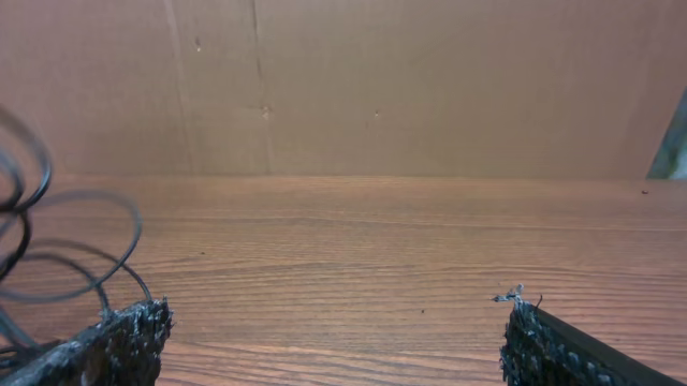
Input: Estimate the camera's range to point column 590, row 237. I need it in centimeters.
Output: Depth: 44.1 centimeters.
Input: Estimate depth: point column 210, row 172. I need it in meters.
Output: About 0.654 meters from the camera.
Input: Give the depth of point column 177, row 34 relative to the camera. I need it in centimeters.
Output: Depth: 55.5 centimeters.
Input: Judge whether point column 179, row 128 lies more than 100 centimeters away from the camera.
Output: No
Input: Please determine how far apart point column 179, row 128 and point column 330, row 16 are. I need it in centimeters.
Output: approx 32.6 centimeters
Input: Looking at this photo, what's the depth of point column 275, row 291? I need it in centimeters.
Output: Estimated at 36.5 centimeters.
